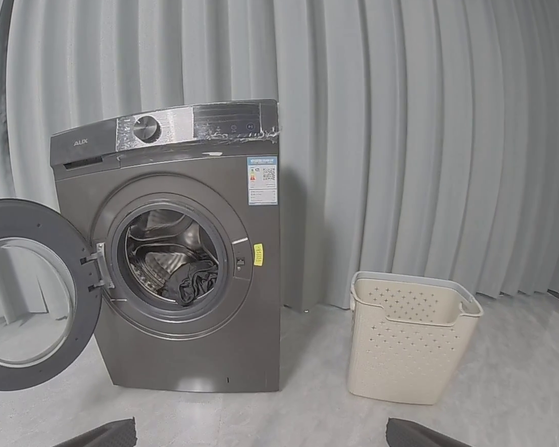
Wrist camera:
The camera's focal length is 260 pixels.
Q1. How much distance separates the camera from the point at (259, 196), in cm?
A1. around 62.3 centimetres

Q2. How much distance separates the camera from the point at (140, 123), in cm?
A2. around 56.3 centimetres

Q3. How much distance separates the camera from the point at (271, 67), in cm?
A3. around 110.3 centimetres

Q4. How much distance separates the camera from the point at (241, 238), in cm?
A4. around 64.1 centimetres

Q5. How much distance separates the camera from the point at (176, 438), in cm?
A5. around 54.2 centimetres

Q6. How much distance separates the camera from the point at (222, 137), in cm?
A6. around 58.4 centimetres

